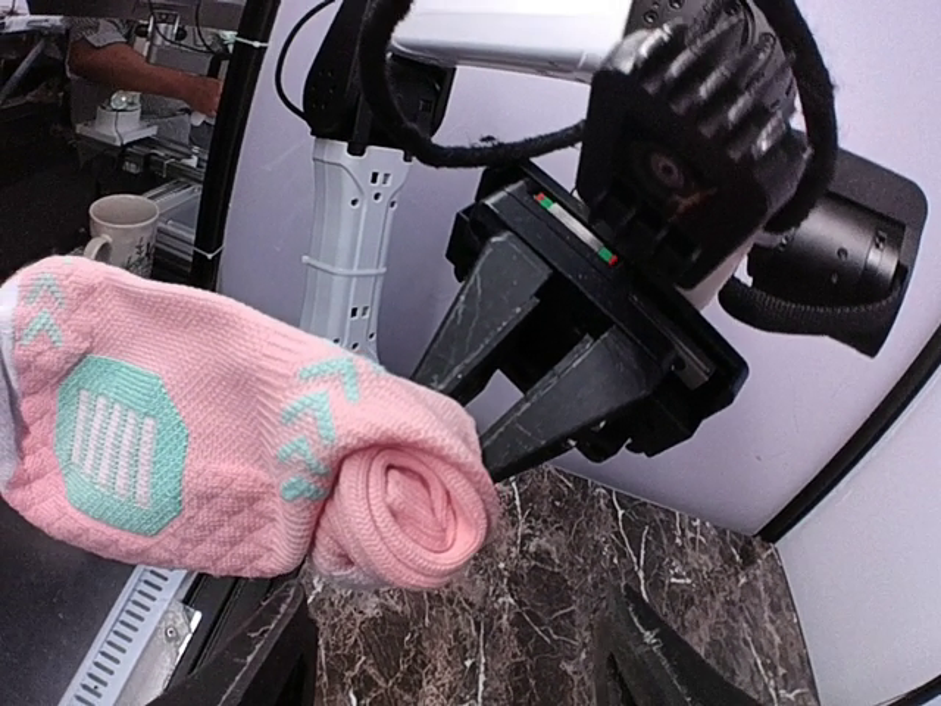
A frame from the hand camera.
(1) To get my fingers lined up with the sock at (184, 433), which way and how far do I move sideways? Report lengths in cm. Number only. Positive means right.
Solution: -6.1
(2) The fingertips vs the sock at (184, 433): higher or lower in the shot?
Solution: Lower
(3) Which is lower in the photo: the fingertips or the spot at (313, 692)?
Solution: The spot at (313, 692)
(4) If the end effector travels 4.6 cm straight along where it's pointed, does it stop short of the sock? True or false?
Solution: False
